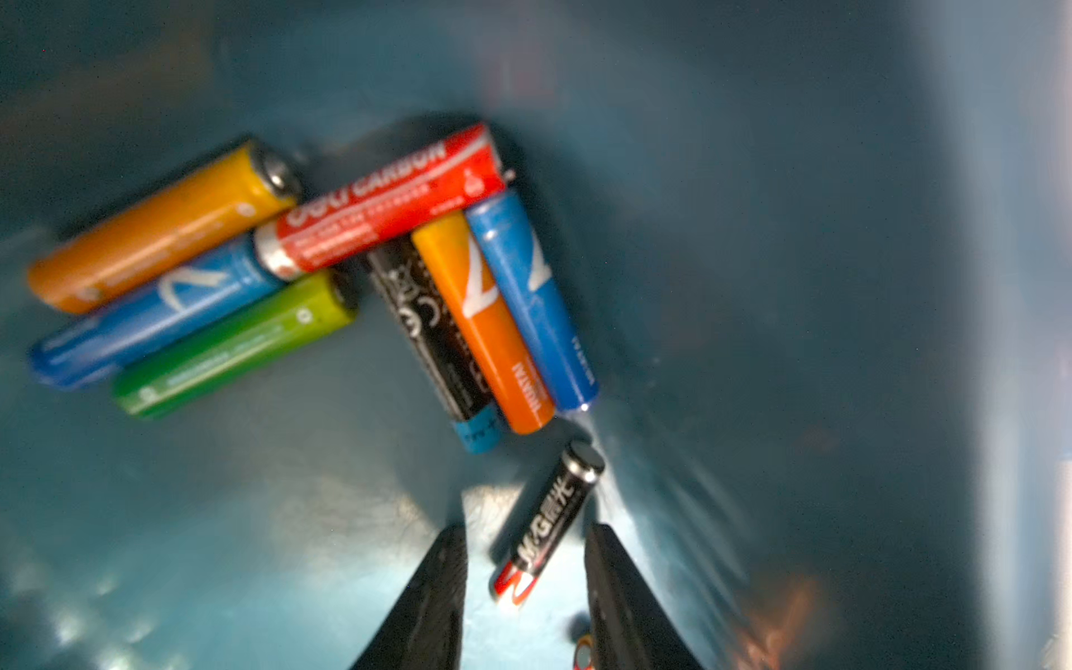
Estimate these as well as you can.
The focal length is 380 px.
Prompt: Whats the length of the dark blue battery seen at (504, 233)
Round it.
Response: Roughly 4 centimetres.

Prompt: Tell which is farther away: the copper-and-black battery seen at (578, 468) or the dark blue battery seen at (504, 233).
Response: The copper-and-black battery.

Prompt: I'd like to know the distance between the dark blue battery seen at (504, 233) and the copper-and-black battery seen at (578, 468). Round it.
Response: Roughly 5 centimetres.

